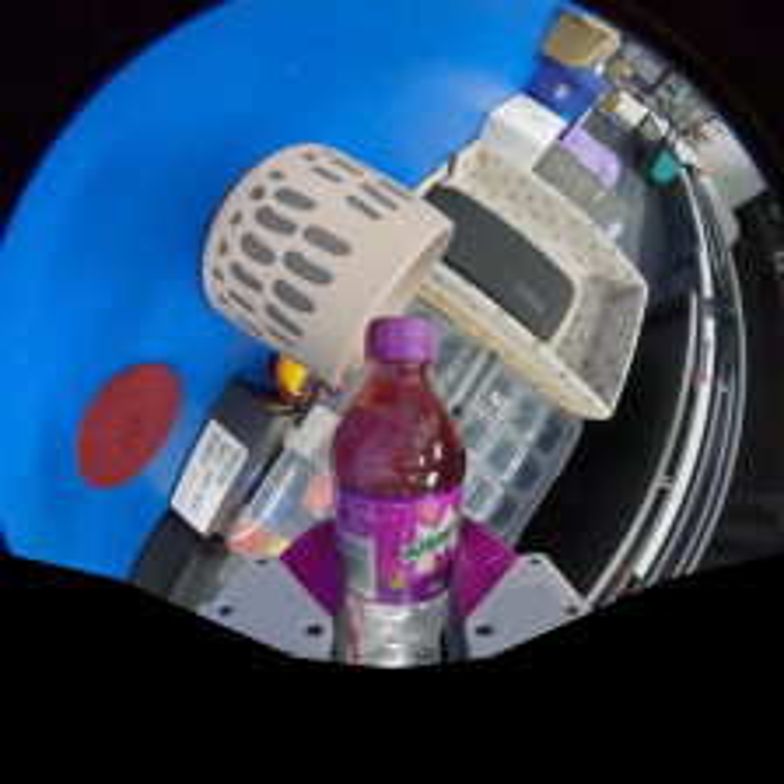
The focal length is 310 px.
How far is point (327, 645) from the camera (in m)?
0.056
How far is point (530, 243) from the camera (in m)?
0.304
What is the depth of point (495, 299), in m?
0.301
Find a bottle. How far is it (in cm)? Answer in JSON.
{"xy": [397, 456], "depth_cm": 9.6}
